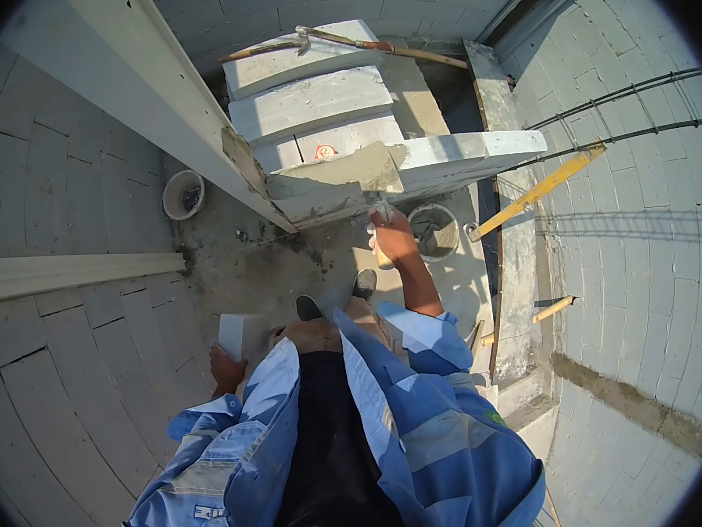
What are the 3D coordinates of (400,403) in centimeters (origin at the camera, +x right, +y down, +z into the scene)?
(5.7, 15.6, 26.8)

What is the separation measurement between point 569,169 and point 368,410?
3.266 ft

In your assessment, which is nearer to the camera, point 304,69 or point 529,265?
point 304,69

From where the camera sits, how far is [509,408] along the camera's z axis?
5.865 feet

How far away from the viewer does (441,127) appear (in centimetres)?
138.8

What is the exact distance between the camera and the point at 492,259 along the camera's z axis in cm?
251.6

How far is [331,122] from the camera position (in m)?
0.899

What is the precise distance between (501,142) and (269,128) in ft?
2.501

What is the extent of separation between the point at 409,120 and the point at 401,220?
1197mm

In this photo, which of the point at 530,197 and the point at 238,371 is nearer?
the point at 238,371

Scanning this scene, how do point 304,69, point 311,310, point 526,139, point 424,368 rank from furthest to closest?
point 311,310 > point 304,69 > point 526,139 > point 424,368

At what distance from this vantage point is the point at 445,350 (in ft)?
1.269

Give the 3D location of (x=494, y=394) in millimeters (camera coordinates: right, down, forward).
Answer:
(968, 864, 1459)

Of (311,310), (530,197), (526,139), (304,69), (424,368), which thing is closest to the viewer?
(424,368)

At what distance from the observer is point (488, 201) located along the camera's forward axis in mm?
2478

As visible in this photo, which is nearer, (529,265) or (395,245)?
(395,245)

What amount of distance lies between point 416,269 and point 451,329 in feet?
0.381

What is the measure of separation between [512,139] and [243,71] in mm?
926

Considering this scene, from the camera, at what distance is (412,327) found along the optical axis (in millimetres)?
409

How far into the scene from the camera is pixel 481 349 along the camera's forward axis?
1.482m

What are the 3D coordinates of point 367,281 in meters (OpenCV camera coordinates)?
(0.086, 0.093, 1.367)

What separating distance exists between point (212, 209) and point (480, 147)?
4.200 ft

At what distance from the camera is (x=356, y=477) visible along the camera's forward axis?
7.43 inches
